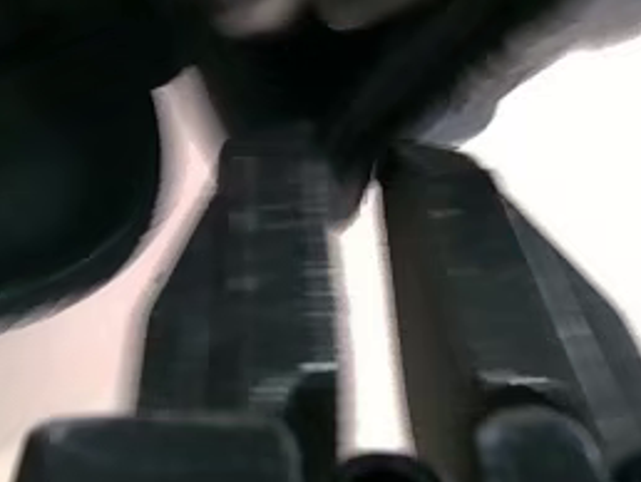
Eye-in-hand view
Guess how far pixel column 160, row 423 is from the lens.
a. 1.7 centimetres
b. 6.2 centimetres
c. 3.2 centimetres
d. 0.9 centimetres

b. 6.2 centimetres

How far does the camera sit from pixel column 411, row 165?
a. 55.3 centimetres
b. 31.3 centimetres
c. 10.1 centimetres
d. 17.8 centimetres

c. 10.1 centimetres

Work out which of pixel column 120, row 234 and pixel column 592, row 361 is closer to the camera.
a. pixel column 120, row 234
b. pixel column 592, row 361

b. pixel column 592, row 361

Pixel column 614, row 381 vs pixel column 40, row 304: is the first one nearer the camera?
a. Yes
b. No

a. Yes

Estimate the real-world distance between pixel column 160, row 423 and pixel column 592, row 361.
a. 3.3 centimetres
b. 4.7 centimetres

a. 3.3 centimetres

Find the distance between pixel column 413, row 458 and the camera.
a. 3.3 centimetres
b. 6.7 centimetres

b. 6.7 centimetres

